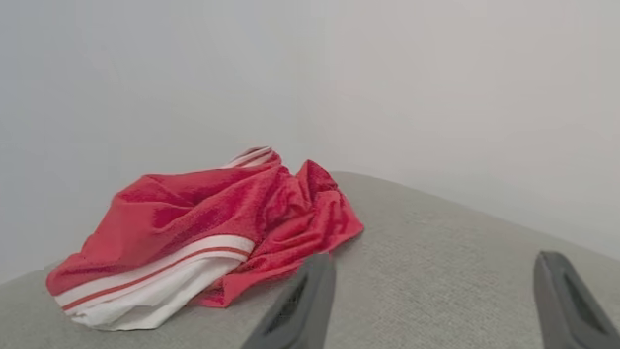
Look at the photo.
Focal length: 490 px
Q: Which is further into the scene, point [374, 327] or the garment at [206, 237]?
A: I think the garment at [206, 237].
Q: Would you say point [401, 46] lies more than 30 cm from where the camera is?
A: yes
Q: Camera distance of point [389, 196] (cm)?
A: It's roughly 53.2 cm from the lens.
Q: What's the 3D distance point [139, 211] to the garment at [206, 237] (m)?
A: roughly 0.050 m
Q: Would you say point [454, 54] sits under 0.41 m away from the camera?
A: no
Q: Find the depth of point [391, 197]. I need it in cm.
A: About 53.2 cm.
